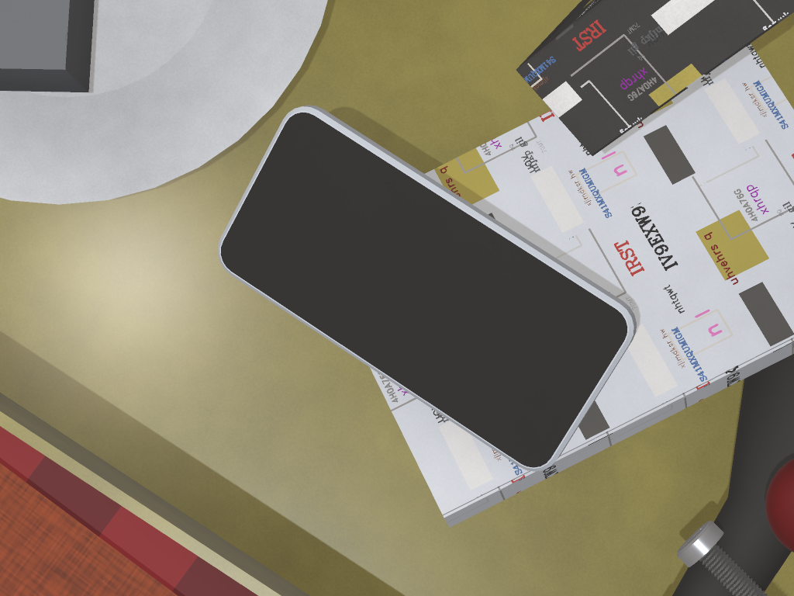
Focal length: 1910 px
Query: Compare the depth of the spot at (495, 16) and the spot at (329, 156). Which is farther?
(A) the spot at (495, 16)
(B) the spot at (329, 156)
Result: A
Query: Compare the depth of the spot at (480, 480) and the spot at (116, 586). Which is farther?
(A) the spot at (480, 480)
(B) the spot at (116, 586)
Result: B
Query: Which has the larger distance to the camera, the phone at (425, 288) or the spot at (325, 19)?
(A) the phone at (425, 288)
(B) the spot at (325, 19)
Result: B
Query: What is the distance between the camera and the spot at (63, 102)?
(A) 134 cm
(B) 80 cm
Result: B
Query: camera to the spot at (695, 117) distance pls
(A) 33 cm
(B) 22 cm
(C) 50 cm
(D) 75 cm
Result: D
